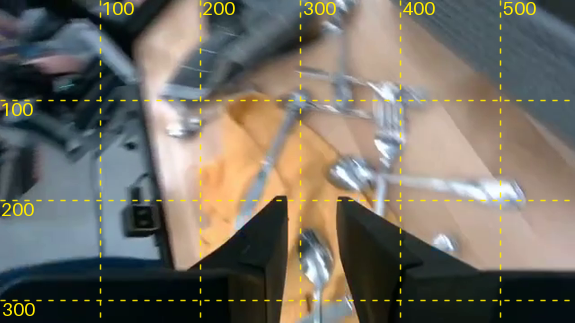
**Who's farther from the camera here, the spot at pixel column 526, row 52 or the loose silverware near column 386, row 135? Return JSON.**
{"answer": "loose silverware near column 386, row 135"}

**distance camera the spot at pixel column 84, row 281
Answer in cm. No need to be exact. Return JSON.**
{"answer_cm": 3}

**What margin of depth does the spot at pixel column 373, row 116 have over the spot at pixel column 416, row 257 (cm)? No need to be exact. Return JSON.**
{"answer_cm": 26}

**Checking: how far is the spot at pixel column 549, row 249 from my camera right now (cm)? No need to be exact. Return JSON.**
{"answer_cm": 23}

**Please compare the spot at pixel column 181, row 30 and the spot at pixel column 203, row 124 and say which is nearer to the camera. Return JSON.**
{"answer": "spot at pixel column 203, row 124"}

